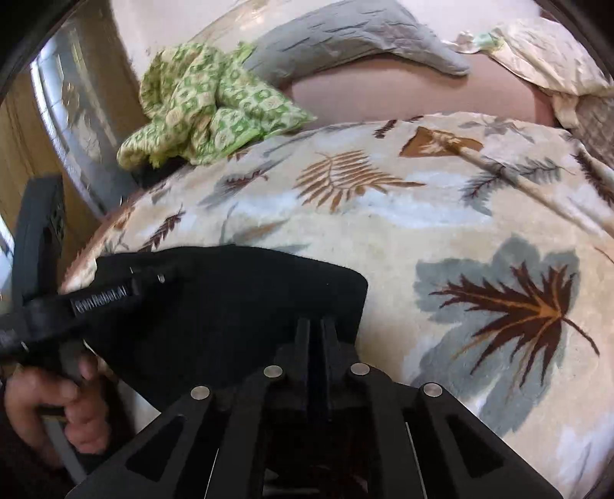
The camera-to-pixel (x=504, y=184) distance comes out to 18.6 centimeters.
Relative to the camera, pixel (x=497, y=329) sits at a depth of 10.3 centimeters.
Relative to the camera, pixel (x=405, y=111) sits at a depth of 43.9 centimeters.
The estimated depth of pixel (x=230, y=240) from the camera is 24.0 centimeters.
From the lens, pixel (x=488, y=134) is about 27.0 centimeters away.
